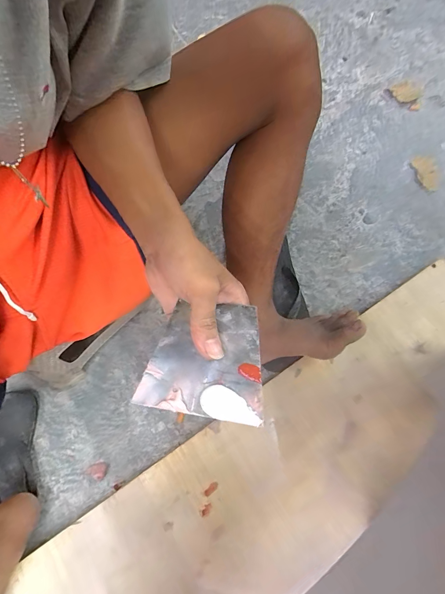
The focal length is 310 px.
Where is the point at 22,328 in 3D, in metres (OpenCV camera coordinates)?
(-0.252, 0.040, 0.382)

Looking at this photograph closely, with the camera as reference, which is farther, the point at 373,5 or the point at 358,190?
the point at 373,5

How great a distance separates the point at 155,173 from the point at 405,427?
50.6 centimetres

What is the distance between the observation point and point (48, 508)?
51.6 cm

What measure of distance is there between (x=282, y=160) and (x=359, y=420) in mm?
414

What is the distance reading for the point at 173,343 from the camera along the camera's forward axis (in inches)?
10.74

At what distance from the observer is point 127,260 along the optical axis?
0.410 meters

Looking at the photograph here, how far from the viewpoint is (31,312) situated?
1.209 feet

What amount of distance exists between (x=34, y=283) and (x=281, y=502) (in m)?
0.474

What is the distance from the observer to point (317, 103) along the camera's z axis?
391 millimetres

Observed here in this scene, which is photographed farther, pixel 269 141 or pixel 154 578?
pixel 154 578

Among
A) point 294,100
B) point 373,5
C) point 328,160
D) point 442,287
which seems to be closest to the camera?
point 294,100

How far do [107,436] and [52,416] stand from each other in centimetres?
11.4

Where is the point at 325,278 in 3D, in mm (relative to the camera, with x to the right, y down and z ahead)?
(209, -37, 624)

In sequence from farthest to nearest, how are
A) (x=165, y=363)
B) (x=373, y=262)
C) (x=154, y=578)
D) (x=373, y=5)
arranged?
(x=373, y=5) → (x=373, y=262) → (x=154, y=578) → (x=165, y=363)

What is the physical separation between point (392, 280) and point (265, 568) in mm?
530

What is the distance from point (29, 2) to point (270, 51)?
293 mm

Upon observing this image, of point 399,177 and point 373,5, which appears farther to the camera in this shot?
point 373,5

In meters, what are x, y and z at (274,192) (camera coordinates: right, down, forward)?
(0.069, -0.140, 0.409)

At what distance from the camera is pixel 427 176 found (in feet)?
2.257

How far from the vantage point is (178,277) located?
10.19 inches

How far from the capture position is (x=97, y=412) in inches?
22.28

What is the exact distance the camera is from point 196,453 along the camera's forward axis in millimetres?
506
